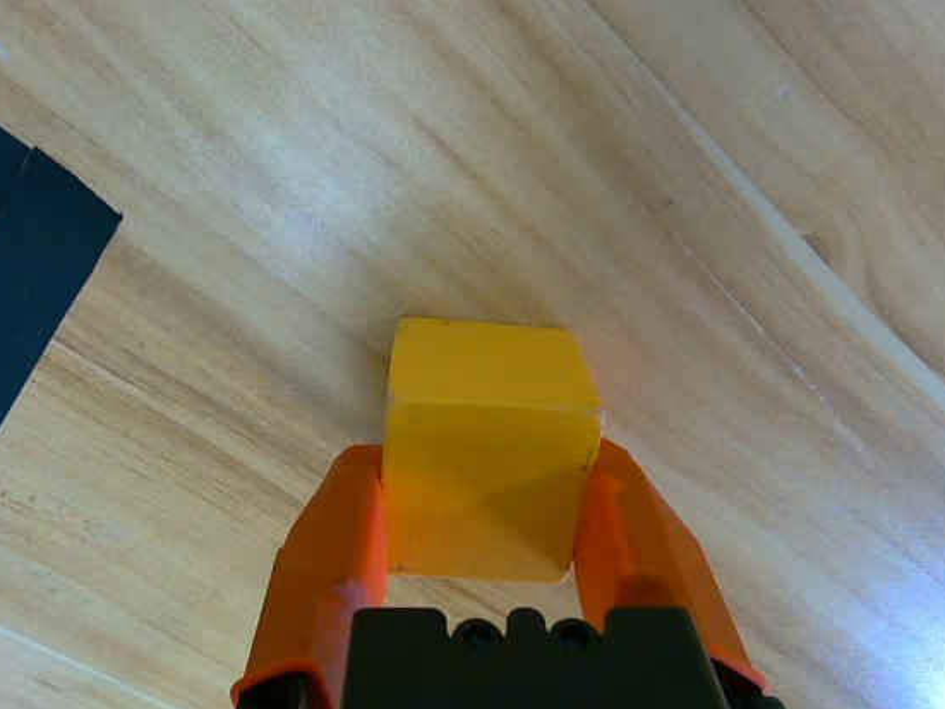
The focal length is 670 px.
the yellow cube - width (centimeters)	3.9
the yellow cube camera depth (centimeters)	11.9
